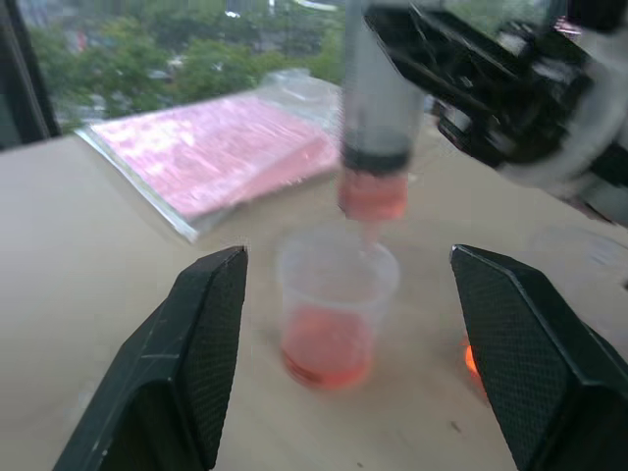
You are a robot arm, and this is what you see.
Is the point at (216, 210) farther from the camera than the point at (469, 142), or is it the other way around? Answer in a sentence.
Ranking the point at (216, 210) and the point at (469, 142) by depth, the farther comes out as the point at (216, 210).
How far into the scene is the point at (544, 301), counting from the camera? Answer in a sentence.
The point at (544, 301) appears at a camera distance of 0.068 m.
Which is nearest the camera out of the point at (352, 76) and the point at (245, 158)? Answer in a sentence.
When the point at (352, 76) and the point at (245, 158) are compared by distance to the camera, the closer is the point at (352, 76).
In this picture, how far from the camera is the point at (376, 156)? Answer in a sentence.
The point at (376, 156) lies at roughly 0.177 m from the camera.
